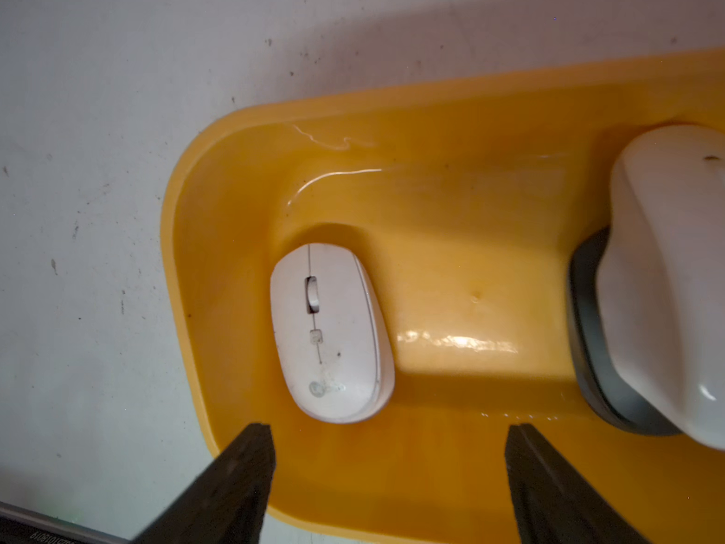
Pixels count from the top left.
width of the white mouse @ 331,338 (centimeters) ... 5.8
